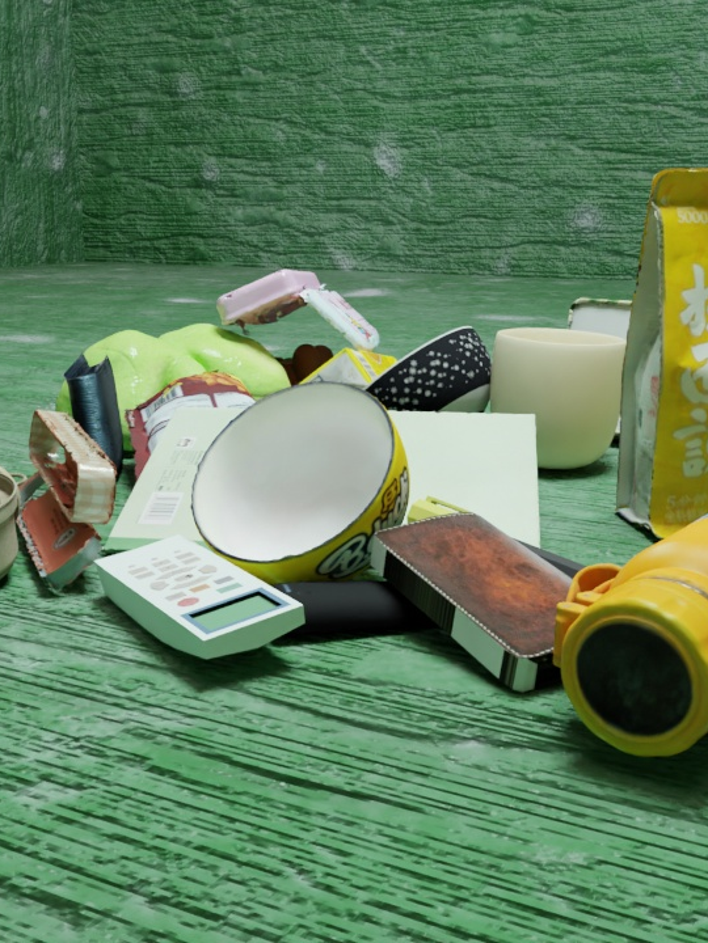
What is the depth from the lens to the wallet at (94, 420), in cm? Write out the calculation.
Opposite edges: (97, 365), (116, 474)
Real size across the line of sight ≈ 7.9 cm
Size in the image = √((116 - 97)² + (474 - 365)²) = 111 px
Focal length ≈ 1200 px
Distance from the camera = focal length · real size / size in the image = 1200 · 7.9 / 111 = 85.4 cm
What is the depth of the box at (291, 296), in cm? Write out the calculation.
Opposite edges: (217, 303), (378, 332)
Real size across the line of sight ≈ 14.9 cm
Size in the image = √((378 - 217)² + (332 - 303)²) = 164 px
Distance from the camera = focal length · real size / size in the image = 1200 · 14.9 / 164 = 109.0 cm
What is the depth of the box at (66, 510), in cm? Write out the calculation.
Opposite edges: (79, 425), (49, 588)
Real size across the line of sight ≈ 9.7 cm
Size in the image = √((79 - 49)² + (588 - 425)²) = 166 px
Distance from the camera = focal length · real size / size in the image = 1200 · 9.7 / 166 = 70.1 cm
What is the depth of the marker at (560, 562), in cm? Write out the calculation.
Opposite edges: (410, 506), (583, 565)
Real size across the line of sight ≈ 9.9 cm
Size in the image = √((583 - 410)² + (565 - 506)²) = 183 px
Distance from the camera = focal length · real size / size in the image = 1200 · 9.9 / 183 = 64.9 cm
